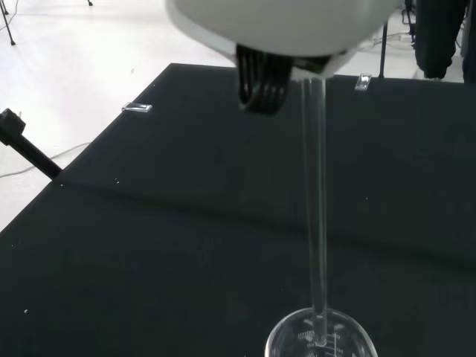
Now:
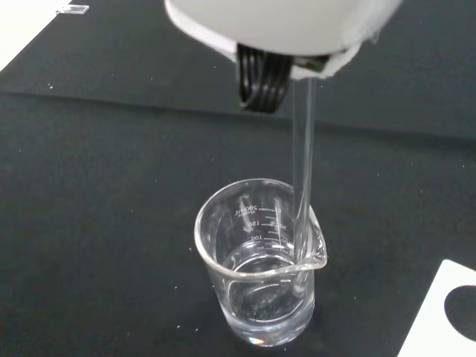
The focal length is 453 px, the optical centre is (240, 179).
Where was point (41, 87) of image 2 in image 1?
[108, 182]
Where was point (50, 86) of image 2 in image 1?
[117, 181]
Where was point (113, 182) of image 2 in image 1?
[173, 281]
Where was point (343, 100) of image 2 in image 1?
[387, 214]
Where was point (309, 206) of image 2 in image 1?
[369, 341]
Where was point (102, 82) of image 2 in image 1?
[163, 180]
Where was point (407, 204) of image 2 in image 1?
[453, 327]
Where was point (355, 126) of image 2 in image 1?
[399, 242]
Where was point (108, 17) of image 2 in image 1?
[169, 117]
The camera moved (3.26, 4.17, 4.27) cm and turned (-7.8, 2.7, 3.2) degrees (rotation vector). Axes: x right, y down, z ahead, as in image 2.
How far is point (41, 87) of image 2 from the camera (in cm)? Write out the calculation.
In image 1: (108, 182)
Lens distortion: small
Without the rotation = (108, 182) rotated by (7.8, -2.7, -3.2) degrees = (82, 128)
Parallax in x = 82 - 41 = 41 px
Pixels from centre = 82 - 240 = -158 px
Depth = (focal length * move right - pixels from centre * move ahead) / parallax = (453 * 3.26 - (-158) * 4.27) / 41 = (1476.78 - (-674.66)) / 41 = 2151.44 / 41 = 52.5 cm
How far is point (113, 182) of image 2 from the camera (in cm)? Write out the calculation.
In image 1: (173, 281)
Lens distortion: small
Without the rotation = (173, 281) rotated by (7.8, -2.7, -3.2) degrees = (157, 222)
Parallax in x = 157 - 113 = 44 px
Pixels from centre = 157 - 240 = -83 px
Depth = (focal length * move right - pixels from centre * move ahead) / parallax = (453 * 3.26 - (-83) * 4.27) / 44 = (1476.78 - (-354.41)) / 44 = 1831.19 / 44 = 41.6 cm
